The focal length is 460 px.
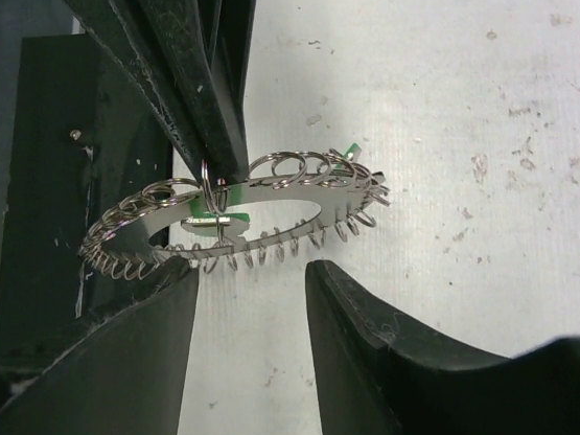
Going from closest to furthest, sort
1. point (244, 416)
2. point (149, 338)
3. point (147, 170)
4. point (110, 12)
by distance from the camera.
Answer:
point (149, 338) → point (110, 12) → point (244, 416) → point (147, 170)

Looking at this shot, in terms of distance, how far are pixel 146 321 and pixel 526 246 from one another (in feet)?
0.984

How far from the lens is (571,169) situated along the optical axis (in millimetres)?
327

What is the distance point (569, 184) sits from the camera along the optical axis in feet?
1.070

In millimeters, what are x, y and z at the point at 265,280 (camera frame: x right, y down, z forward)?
(-18, 46, 330)

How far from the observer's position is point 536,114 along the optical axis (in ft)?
1.095

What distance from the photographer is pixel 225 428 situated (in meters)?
0.318

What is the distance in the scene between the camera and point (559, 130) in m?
0.331

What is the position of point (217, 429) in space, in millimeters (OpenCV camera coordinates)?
(-51, 150, 318)

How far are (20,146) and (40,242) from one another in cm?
8.2

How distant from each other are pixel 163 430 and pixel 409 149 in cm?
28.2

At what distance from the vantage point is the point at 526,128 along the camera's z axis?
333 millimetres

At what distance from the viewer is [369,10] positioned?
0.353 m

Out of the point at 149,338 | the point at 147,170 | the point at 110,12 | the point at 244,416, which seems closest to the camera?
the point at 149,338

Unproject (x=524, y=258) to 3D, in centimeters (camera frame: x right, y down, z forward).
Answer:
(16.0, 2.8, 32.1)

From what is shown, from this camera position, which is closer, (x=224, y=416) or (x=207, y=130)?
(x=207, y=130)

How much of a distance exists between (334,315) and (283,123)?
264 millimetres

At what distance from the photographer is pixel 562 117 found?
333mm

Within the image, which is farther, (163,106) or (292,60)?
(292,60)

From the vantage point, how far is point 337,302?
0.337 ft

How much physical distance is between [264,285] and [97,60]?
0.749 feet

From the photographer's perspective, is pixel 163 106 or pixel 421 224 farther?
pixel 421 224

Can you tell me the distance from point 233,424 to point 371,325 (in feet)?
0.872
